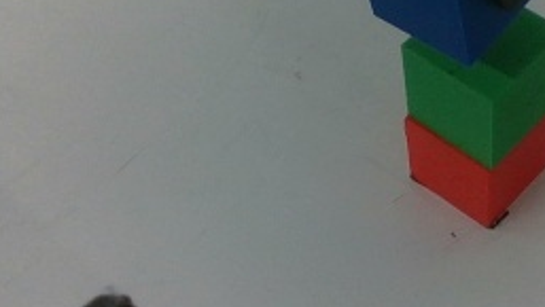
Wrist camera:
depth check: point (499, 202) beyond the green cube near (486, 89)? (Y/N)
Y

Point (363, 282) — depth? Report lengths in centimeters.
46 cm

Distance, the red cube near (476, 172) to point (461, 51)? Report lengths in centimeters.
9 cm

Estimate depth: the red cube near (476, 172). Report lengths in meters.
0.43 m

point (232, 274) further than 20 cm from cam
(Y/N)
Y

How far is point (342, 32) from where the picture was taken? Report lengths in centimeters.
54 cm

